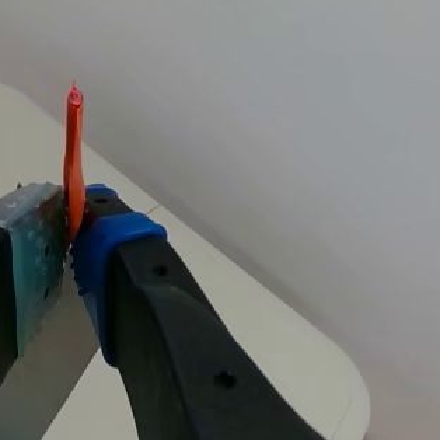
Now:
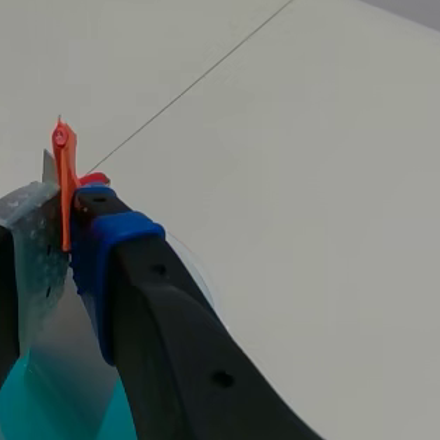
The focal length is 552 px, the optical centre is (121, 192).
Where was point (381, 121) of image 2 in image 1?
hidden
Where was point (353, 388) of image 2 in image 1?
out of view
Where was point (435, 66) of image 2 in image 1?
[233, 295]
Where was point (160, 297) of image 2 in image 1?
on the gripper
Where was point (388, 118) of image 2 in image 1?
hidden
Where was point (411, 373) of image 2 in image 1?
out of view
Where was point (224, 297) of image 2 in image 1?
out of view
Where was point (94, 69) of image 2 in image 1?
out of view
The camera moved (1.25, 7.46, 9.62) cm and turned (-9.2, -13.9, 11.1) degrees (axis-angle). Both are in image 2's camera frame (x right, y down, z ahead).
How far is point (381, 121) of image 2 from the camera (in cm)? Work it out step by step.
In image 1: hidden, so can't triangulate
Estimated depth ~ 36.1 cm
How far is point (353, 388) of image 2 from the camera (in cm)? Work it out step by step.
In image 1: out of view, so can't triangulate
Estimated depth ~ 25.3 cm
